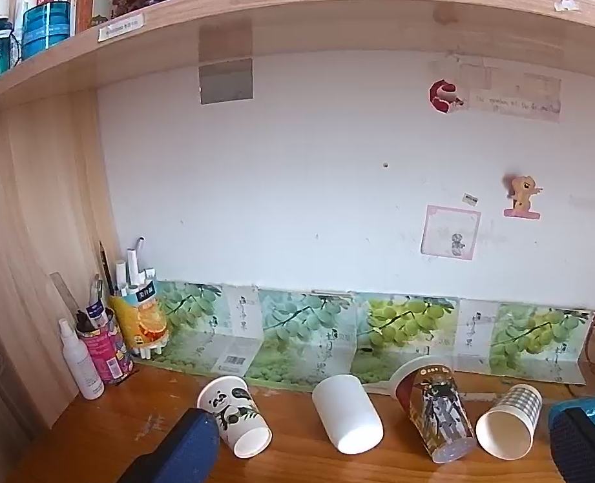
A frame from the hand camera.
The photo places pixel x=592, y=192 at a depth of 42cm.
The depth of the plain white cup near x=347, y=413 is 42cm.
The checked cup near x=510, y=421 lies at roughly 37cm from the camera.
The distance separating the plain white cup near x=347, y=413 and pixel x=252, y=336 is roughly 28cm.
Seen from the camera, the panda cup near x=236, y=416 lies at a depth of 42cm.
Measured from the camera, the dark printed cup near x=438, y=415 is 39cm away.
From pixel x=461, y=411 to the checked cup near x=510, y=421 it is 6cm.
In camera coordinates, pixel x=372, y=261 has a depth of 55cm.
